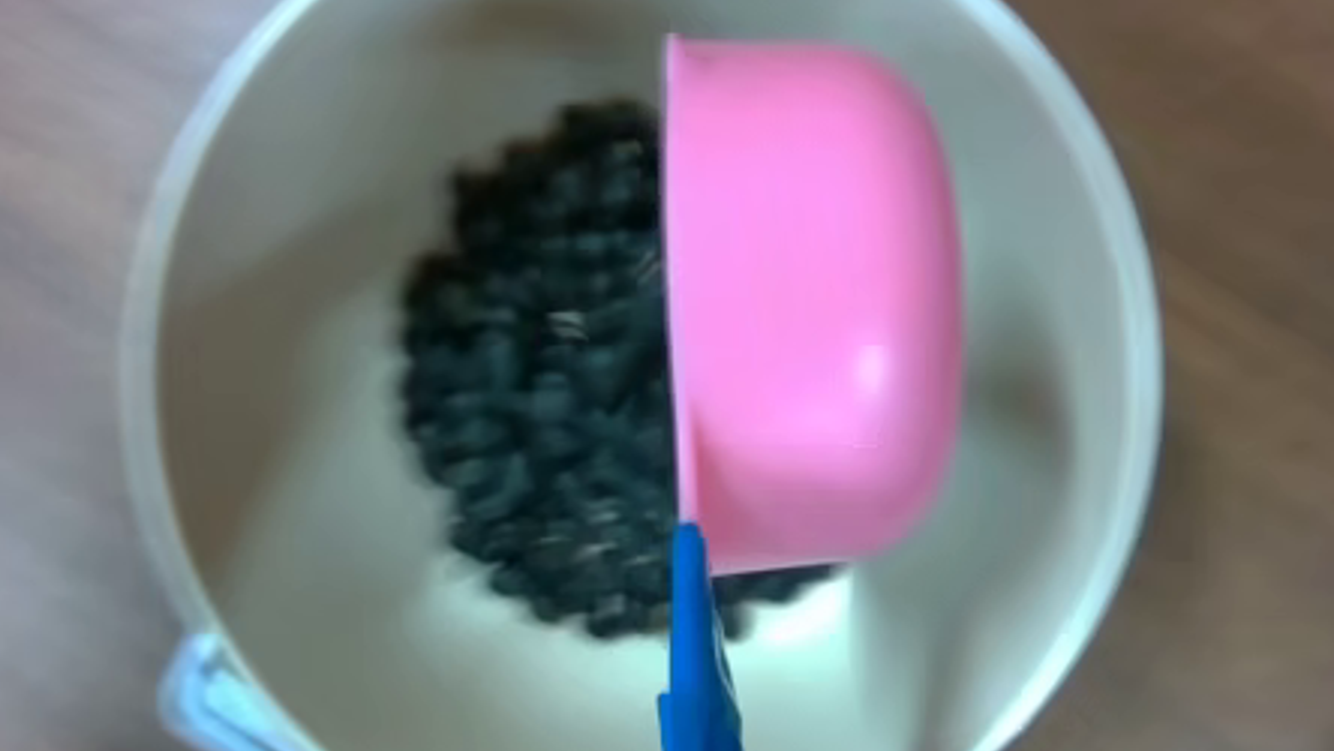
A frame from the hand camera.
Next: the pink scoop at (803, 175) or the bowl at (470, 713), which is closer to the camera? the pink scoop
How big is the pink scoop at (803, 175) along its longest side? Say it as you would aloud. three inches
Planning a pinch grasp: is the pink scoop at (803, 175) narrower than the 2 inches finger gap? Return a boolean. true
Tell me the distance from the viewpoint to the scale at (214, 710). Say it as you would aloud. ten inches
